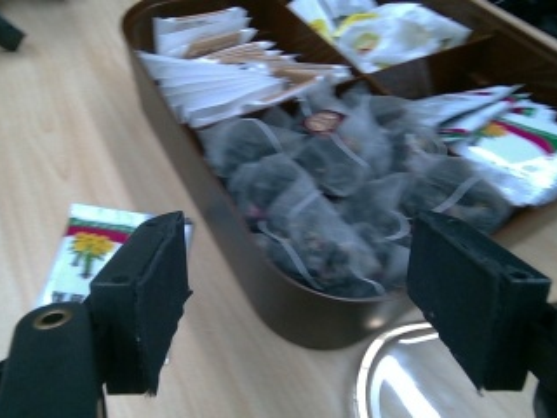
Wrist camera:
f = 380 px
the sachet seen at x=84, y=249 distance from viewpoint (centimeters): 20.6
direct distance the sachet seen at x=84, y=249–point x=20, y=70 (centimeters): 19.2
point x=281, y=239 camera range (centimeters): 16.4
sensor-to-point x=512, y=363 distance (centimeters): 7.3
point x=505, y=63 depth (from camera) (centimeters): 28.5
